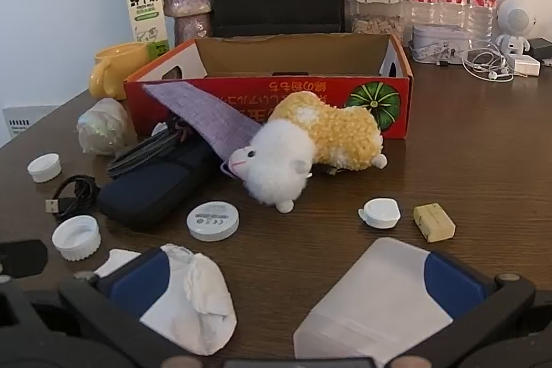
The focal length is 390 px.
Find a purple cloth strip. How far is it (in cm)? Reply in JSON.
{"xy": [206, 109], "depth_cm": 36.3}
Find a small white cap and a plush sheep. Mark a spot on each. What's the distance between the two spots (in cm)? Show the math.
Small white cap: at (380, 212), depth ≈ 29.5 cm
Plush sheep: at (307, 148), depth ≈ 32.1 cm
Difference across the image ≈ 7.5 cm
Depth difference = 32.1 - 29.5 = 2.6 cm
Straight-line distance = √(difference across the image² + depth difference²) = √(7.5² + 2.6²) = 7.9 cm
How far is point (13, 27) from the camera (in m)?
0.989
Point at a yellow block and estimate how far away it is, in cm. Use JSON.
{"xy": [432, 222], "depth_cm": 27.9}
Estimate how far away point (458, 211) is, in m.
0.309
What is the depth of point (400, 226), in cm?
29.8
